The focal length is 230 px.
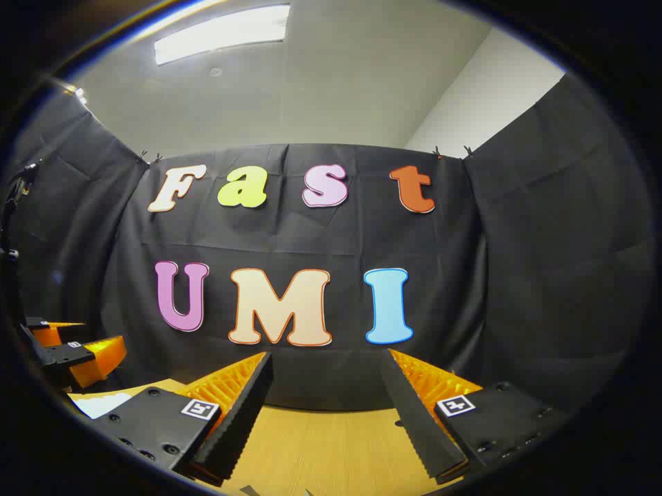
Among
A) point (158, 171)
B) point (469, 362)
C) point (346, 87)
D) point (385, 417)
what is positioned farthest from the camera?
point (346, 87)

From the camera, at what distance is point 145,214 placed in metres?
0.718

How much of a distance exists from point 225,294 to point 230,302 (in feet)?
0.111

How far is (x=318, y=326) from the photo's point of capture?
25.86 inches

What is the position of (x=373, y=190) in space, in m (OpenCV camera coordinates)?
(0.173, -0.266, 0.858)

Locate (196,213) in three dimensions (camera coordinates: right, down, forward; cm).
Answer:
(-53.4, -16.2, 75.3)

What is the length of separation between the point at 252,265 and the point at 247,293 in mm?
108

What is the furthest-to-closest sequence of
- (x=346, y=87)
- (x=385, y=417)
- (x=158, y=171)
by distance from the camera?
(x=346, y=87)
(x=158, y=171)
(x=385, y=417)

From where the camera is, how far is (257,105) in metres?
1.560

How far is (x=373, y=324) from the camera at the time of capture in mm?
670

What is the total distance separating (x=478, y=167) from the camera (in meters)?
0.898

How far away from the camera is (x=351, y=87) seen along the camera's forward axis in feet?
4.784

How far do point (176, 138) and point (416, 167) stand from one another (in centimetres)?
245.6

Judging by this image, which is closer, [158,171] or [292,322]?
[292,322]

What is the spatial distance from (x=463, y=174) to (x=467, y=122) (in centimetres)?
78.3

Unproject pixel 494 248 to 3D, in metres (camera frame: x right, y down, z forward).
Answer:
(0.715, -0.004, 0.769)

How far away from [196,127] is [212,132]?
0.663 ft

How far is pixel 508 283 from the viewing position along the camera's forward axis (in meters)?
0.661

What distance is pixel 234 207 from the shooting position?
2.564ft

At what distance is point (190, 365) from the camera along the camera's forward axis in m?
0.579

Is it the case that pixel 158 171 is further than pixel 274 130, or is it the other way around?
pixel 274 130

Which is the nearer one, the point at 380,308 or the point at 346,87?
the point at 380,308

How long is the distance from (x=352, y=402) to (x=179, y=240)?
3.042 ft
